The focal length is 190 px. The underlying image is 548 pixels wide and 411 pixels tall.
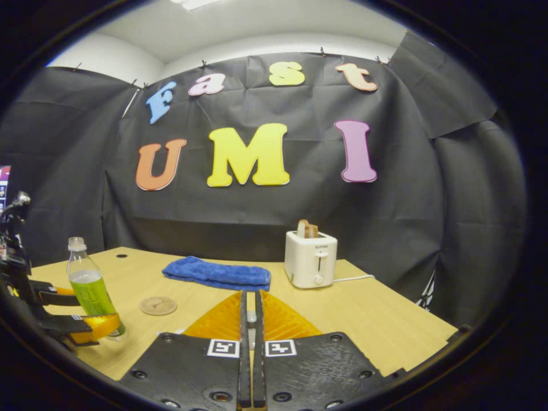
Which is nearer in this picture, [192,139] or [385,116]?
[385,116]

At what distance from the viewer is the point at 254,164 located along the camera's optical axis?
0.728 metres

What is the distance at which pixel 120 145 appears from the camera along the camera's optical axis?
795 millimetres

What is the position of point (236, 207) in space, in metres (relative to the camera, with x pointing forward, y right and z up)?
(0.713, -0.147, -0.009)

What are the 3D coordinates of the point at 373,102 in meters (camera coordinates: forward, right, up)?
(0.633, 0.483, 0.543)

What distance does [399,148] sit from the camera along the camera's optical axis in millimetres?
604

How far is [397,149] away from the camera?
60.8 cm

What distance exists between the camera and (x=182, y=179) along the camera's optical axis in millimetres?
744

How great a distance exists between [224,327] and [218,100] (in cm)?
101.5

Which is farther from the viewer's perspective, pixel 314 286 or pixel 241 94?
pixel 241 94

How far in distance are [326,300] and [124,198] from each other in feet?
3.466

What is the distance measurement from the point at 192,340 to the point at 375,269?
2.531 ft

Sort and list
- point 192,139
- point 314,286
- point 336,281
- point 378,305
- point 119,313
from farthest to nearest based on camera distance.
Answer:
point 192,139 → point 336,281 → point 314,286 → point 378,305 → point 119,313

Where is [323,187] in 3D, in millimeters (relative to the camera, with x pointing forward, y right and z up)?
(673, 188, 77)

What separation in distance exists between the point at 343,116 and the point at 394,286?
33.91 inches

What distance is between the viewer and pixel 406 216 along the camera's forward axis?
60.0cm

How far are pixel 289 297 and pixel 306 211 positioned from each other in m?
0.367

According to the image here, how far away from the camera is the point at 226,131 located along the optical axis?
0.752 metres

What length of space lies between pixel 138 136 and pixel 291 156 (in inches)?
36.41

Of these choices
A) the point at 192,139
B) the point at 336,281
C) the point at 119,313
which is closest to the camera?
the point at 119,313

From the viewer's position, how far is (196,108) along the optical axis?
2.590 feet

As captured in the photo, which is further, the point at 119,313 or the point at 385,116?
the point at 385,116

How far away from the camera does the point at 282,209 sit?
0.694m
